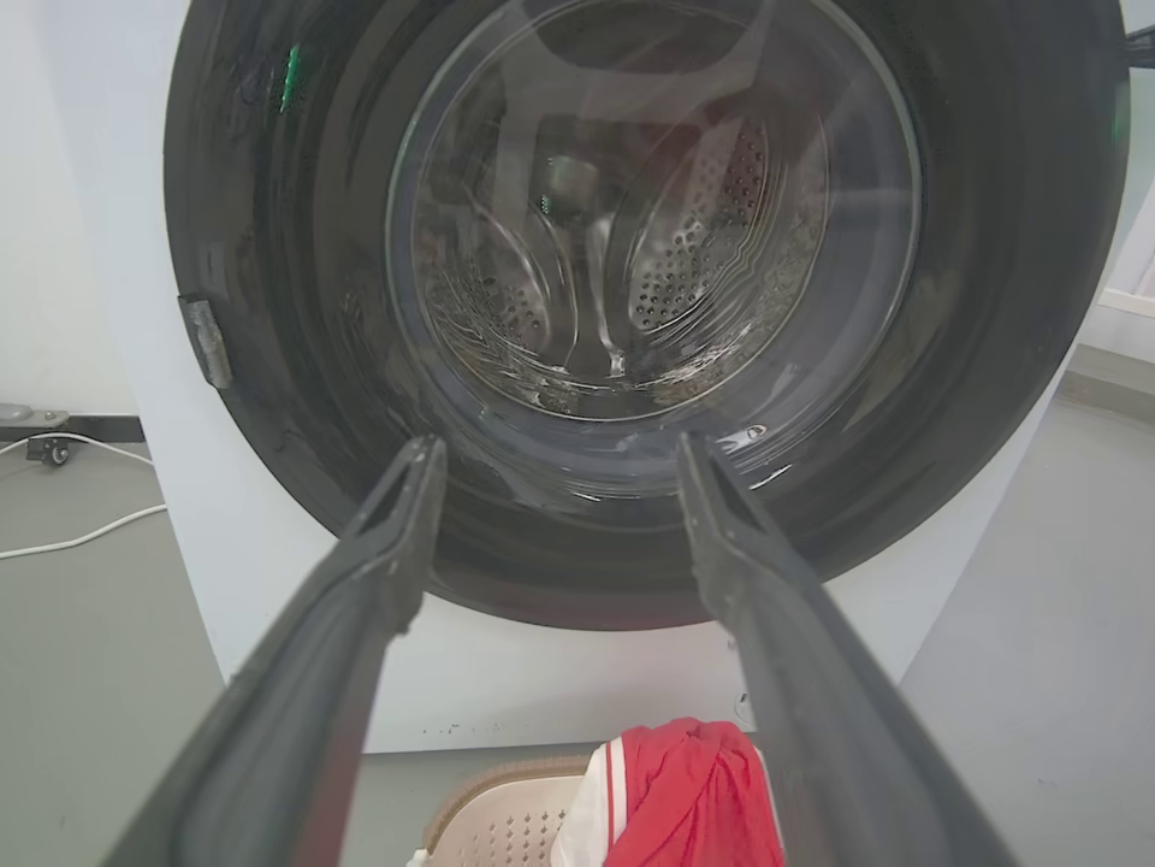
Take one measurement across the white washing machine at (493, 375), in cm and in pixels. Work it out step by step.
Real span ≈ 54.8 cm
Edges: (130, 375), (1056, 375)
Apparent span = 1056 - 130 = 926 px
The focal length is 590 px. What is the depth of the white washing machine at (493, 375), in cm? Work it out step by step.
Depth = focal length · real span / apparent span = 590 · 54.8 / 926 = 34.9 cm
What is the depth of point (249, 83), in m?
0.252
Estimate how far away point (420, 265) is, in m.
0.343
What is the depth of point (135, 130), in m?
0.274
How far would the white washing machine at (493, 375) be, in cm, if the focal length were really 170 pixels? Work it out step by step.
Depth = focal length · real span / apparent span = 170 · 54.8 / 926 = 10.1 cm
